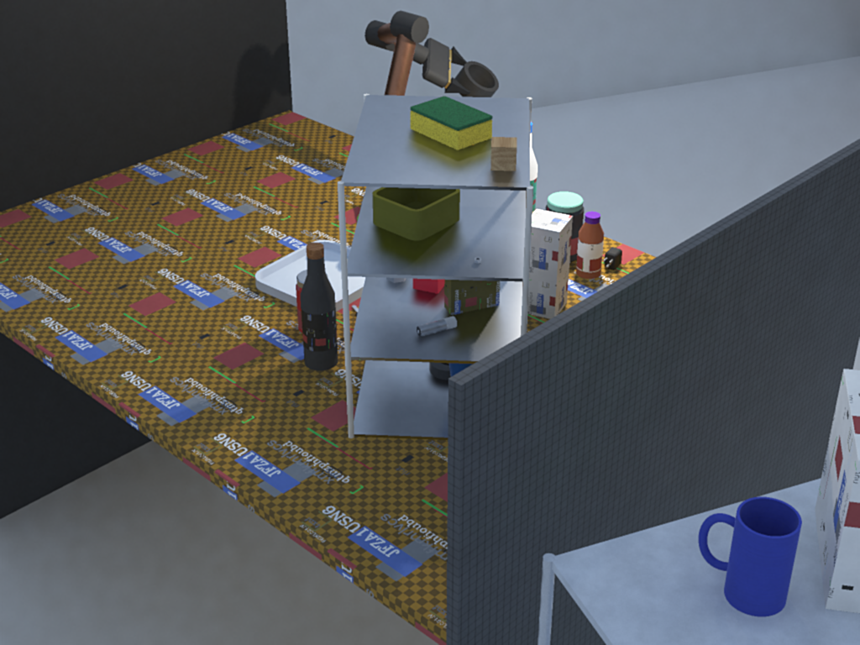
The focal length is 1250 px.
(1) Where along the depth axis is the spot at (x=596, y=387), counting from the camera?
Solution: Approximately 1.64m.
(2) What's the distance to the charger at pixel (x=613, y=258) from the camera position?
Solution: Approximately 2.49m.
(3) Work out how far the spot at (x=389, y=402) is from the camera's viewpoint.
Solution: Approximately 2.10m.
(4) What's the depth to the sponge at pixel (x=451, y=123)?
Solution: Approximately 1.89m.
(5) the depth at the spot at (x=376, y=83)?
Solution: Approximately 4.99m.
